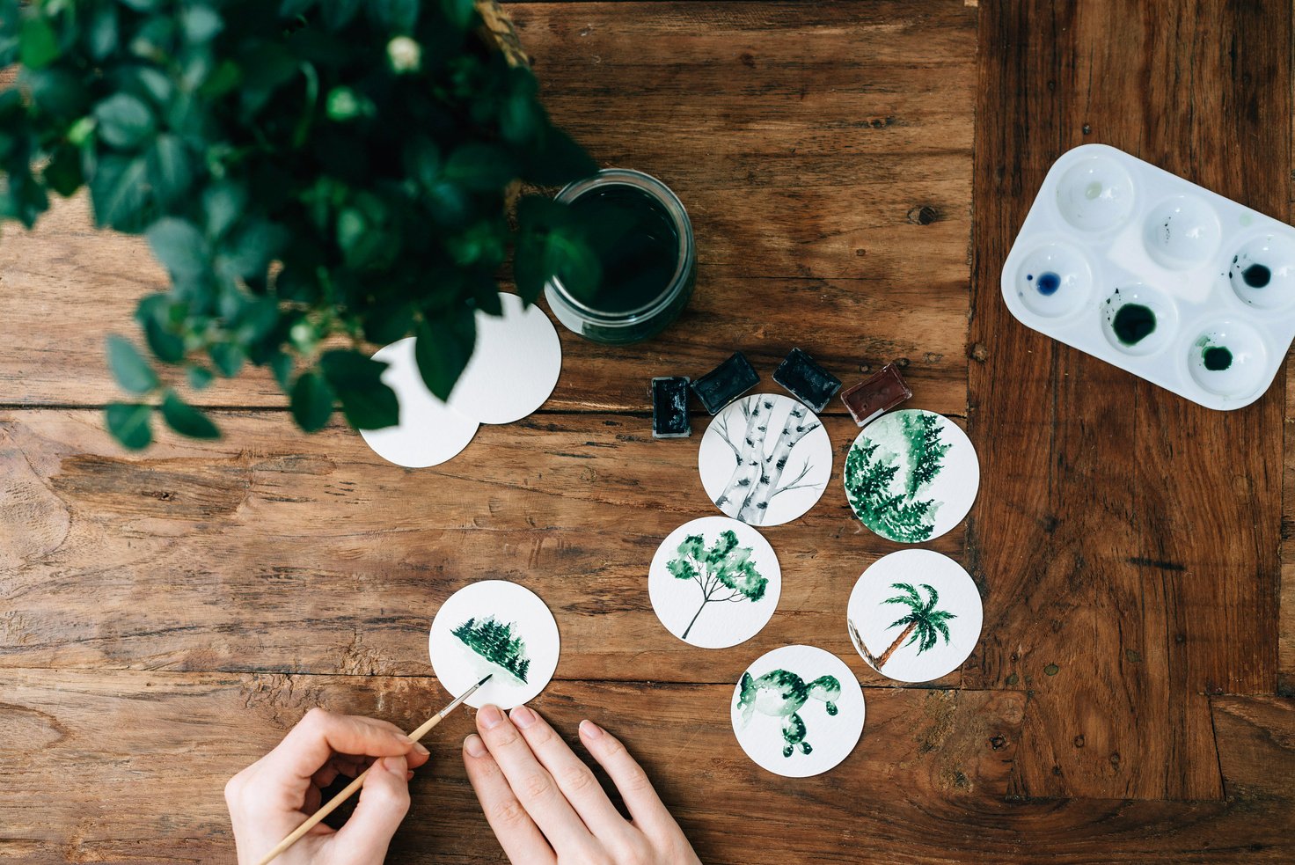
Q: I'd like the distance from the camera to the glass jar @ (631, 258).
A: 57cm
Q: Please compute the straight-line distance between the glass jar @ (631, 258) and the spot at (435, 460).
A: 16cm
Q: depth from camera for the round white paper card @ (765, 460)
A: 61cm
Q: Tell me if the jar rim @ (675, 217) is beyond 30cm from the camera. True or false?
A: True
